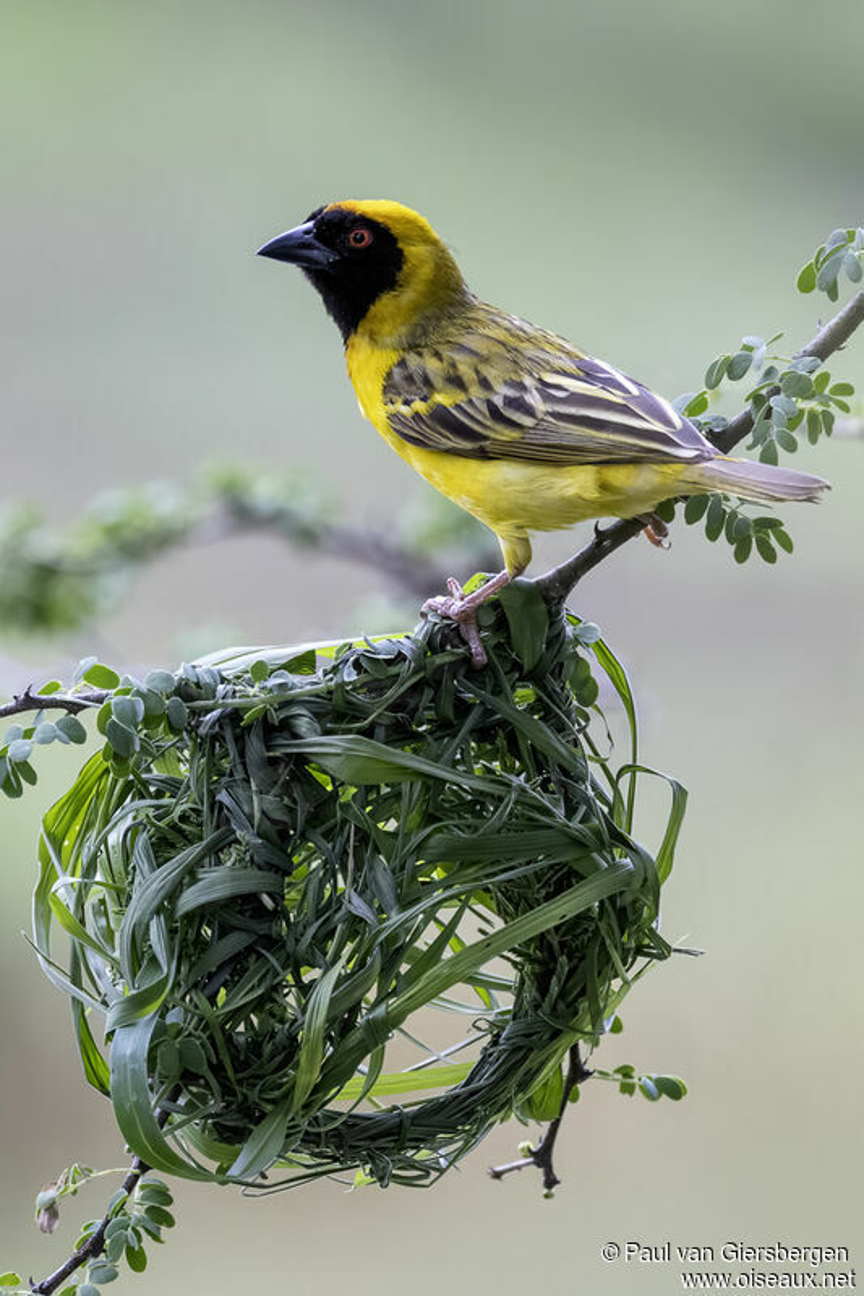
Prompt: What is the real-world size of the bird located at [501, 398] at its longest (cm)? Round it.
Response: 15

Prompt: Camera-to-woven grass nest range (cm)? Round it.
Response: 40

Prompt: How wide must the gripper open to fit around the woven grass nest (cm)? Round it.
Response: 13

